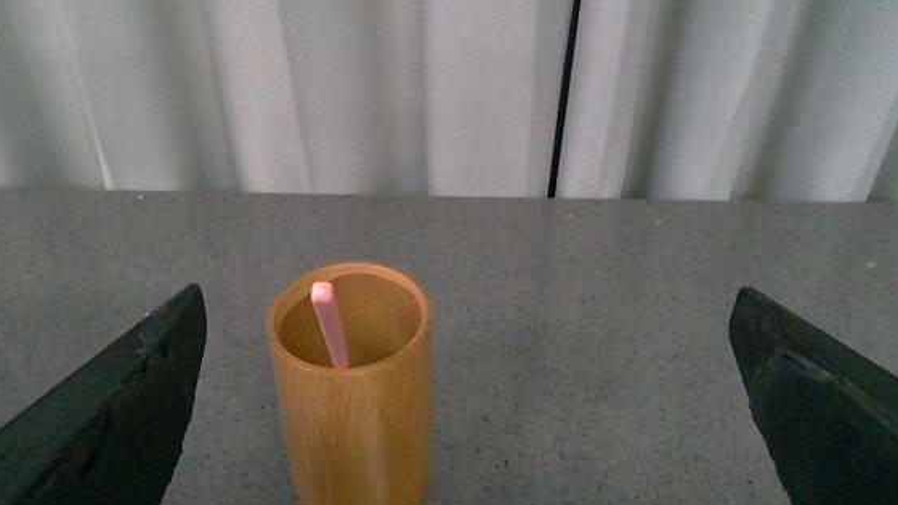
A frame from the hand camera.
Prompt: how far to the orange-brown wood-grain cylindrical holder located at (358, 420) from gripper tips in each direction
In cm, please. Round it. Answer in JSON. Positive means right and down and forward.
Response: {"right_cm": -3, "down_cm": 18, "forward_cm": 12}

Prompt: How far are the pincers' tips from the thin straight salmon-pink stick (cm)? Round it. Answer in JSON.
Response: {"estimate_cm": 12}

